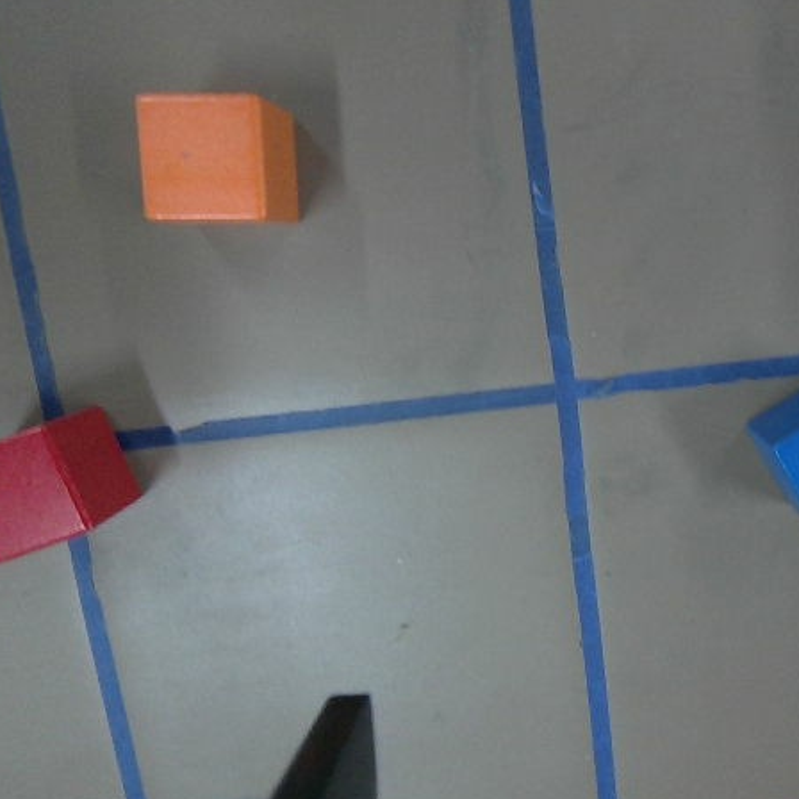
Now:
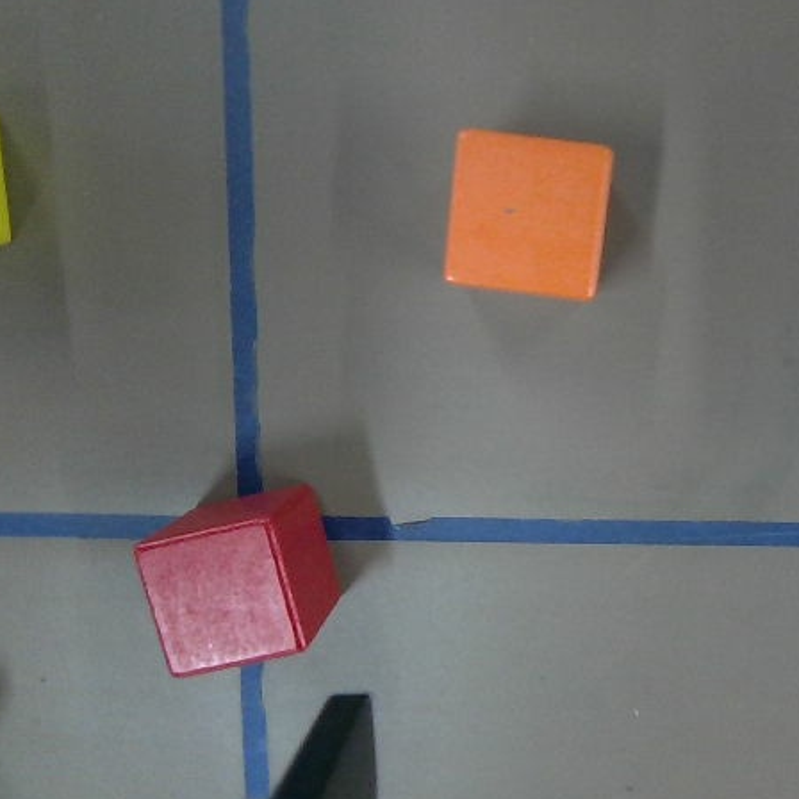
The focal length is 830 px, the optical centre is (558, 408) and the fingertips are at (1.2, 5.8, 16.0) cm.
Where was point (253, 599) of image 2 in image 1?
[47, 495]
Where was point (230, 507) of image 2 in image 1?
[31, 428]
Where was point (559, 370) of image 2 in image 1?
[286, 285]
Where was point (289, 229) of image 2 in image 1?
[48, 195]
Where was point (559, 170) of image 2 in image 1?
[218, 117]
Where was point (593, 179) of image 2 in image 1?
[245, 121]
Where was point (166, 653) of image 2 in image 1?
out of view
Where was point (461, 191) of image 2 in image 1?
[145, 145]
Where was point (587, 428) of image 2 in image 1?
[318, 331]
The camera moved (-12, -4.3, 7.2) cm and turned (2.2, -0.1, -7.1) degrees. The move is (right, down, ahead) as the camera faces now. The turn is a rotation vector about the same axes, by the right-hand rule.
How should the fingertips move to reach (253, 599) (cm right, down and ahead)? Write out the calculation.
Same point in image 1: (47, 495)
Lens distortion: small
With the camera's turn undone = (47, 495) rotated by (-2.2, 0.1, 7.1) degrees = (38, 463)
Disparity in x = 38 - 253 = -215 px
Pixels from centre = 38 - 558 = -520 px
Depth = (focal length · move right - pixels from centre · move ahead) / disparity = (830 · (-12) - (-520) · 7.2) / (-215) = (-9960 - (-3744)) / (-215) = -6216 / (-215) = 28.9 cm
Right of the camera = (x - centre x) · depth / focal length = (253 - 558) · 28.9 / 830 = -10.6 cm
Down from the camera = (y - centre y) · depth / focal length = (599 - 408) · 28.9 / 830 = 6.7 cm
Offset = (right, down, depth) - fingertips = (-10.6, 6.7, 28.9) - (1.2, 5.8, 16.0) = (-11.8, 0.9, 12.9) cm
Would closing now pinch that exact spot? no
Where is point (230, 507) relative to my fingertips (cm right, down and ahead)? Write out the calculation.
Same point in image 1: (31, 428)
Lens distortion: small
With the camera's turn undone = (31, 428) rotated by (-2.2, 0.1, 7.1) degrees = (33, 395)
Disparity in x = 33 - 230 = -197 px
Pixels from centre = 33 - 558 = -525 px
Depth = (focal length · move right - pixels from centre · move ahead) / disparity = (830 · (-12) - (-525) · 7.2) / (-197) = (-9960 - (-3780)) / (-197) = -6180 / (-197) = 31.4 cm
Right of the camera = (x - centre x) · depth / focal length = (230 - 558) · 31.4 / 830 = -12.4 cm
Down from the camera = (y - centre y) · depth / focal length = (507 - 408) · 31.4 / 830 = 3.7 cm
Offset = (right, down, depth) - fingertips = (-12.4, 3.7, 31.4) - (1.2, 5.8, 16.0) = (-13.6, -2.1, 15.4) cm
Would closing now pinch that exact spot? no
